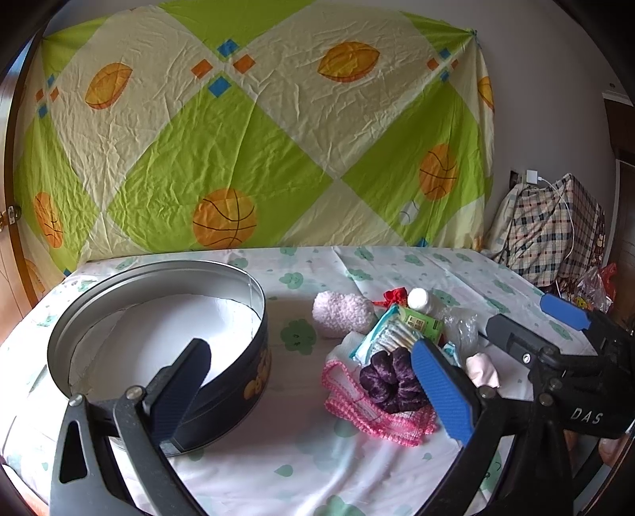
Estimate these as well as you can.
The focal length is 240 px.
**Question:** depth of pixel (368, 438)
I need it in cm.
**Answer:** The depth is 17 centimeters.

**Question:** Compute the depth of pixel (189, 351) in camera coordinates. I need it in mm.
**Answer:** Somewhere near 90 millimeters.

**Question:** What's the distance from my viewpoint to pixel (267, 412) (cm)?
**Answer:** The depth is 19 centimeters.

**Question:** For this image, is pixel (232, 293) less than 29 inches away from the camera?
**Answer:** yes

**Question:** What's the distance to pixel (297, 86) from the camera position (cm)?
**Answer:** It's roughly 39 centimeters from the lens.

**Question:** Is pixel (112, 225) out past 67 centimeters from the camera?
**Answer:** no

